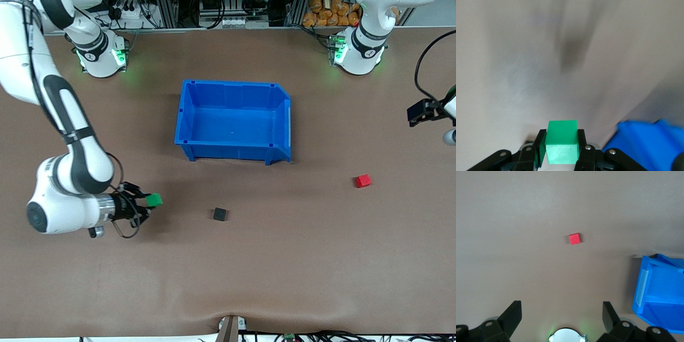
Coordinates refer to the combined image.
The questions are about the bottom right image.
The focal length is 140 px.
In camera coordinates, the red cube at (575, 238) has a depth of 532 millimetres.
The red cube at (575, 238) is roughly 40 millimetres across.
